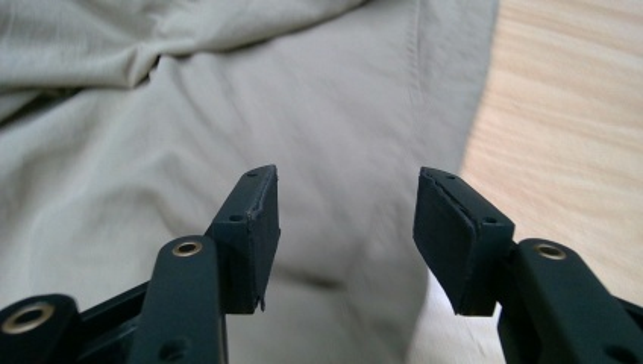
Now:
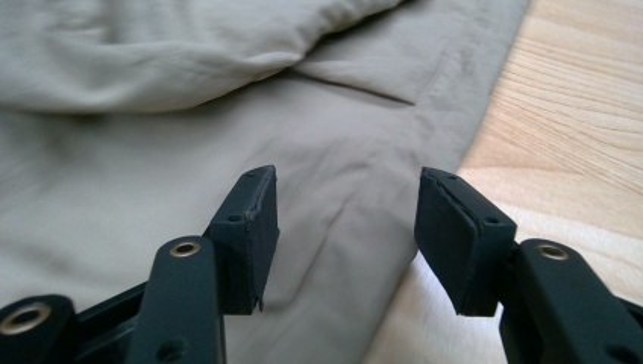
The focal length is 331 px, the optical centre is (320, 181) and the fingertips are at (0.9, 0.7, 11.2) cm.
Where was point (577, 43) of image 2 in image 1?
[542, 98]
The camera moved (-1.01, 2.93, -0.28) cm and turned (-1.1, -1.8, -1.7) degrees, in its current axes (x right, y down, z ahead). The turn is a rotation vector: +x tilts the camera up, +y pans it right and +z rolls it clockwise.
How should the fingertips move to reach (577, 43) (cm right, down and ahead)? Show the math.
In image 1: (542, 98)
Lens distortion: small
Corrected for the turn = (542, 98) rotated by (1.1, 1.8, 1.7) degrees = (561, 96)
Disparity in y = 96 - 43 = 53 px
Pixels from centre = 96 - 181 = -85 px
Depth = (focal length · move down - pixels from centre · move ahead) / disparity = (331 · 2.93 - (-85) · (-0.28)) / 53 = (969.83 - 23.8) / 53 = 946.03 / 53 = 17.8 cm
Right of the camera = (x - centre x) · depth / focal length = (577 - 320) · 17.8 / 331 = 13.8 cm
Down from the camera = (y - centre y) · depth / focal length = (43 - 181) · 17.8 / 331 = -7.4 cm
From the fingertips = (right, down, depth) - fingertips = (13.8, -7.4, 17.8) - (0.9, 0.7, 11.2) = (12.9, -8.1, 6.6) cm
Would closing now pinch that exact spot? no
